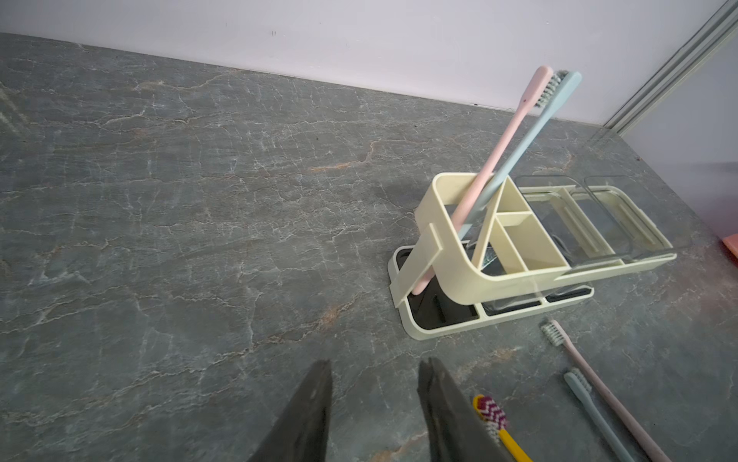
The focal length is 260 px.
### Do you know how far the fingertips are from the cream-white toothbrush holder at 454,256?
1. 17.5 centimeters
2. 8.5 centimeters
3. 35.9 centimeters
2

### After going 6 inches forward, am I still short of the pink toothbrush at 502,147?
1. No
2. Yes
1

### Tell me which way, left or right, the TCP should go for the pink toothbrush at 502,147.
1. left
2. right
2

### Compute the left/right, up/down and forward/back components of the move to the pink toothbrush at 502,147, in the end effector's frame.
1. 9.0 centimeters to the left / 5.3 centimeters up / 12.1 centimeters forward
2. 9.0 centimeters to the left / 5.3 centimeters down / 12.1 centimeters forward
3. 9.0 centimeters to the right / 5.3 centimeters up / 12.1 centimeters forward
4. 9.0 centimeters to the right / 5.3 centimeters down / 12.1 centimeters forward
3

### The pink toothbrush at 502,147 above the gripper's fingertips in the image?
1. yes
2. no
1

